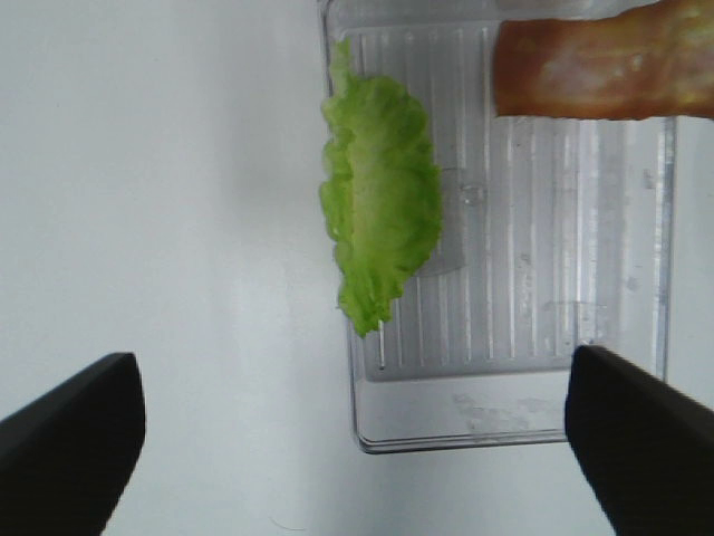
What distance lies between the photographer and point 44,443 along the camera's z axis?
3.33 inches

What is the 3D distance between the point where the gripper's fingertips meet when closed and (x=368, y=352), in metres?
0.159

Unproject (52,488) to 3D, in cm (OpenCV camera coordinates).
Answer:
(-4.7, 3.8, 8.7)

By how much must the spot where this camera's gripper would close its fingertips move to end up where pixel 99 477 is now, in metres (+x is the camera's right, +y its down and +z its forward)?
(-0.046, 0.011, -0.020)

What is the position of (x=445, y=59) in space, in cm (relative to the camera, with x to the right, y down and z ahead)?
(4.2, -8.4, 25.4)

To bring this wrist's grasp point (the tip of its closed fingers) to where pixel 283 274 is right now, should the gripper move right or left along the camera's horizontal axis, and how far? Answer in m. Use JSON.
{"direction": "left", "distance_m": 0.035}

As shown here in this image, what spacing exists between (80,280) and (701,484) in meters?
0.260

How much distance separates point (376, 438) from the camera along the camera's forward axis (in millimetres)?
287

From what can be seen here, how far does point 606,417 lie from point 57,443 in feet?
0.316

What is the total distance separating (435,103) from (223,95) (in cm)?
9.8

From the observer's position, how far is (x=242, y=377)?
0.278 m

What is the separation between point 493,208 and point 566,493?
0.524ft

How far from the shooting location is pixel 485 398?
0.285 meters

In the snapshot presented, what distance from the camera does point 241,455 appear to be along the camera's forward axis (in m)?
0.286

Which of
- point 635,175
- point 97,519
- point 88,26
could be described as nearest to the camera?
point 97,519

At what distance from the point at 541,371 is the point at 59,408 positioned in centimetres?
24.3

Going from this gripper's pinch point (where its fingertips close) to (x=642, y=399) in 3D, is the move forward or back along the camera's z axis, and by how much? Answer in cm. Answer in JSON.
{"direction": "back", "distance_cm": 2.6}

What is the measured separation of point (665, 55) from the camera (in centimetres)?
20.9

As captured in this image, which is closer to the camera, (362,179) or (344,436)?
(362,179)

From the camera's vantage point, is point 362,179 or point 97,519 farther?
point 362,179

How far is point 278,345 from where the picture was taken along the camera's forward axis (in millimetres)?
276

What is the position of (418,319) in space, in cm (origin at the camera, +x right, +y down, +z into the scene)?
(3.2, 3.8, 27.6)

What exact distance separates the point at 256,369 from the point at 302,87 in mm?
139

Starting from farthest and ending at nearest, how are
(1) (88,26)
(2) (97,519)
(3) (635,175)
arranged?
1. (3) (635,175)
2. (1) (88,26)
3. (2) (97,519)

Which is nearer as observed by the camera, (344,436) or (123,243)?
(123,243)

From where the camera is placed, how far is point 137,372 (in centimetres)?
11.5

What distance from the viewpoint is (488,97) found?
0.258m
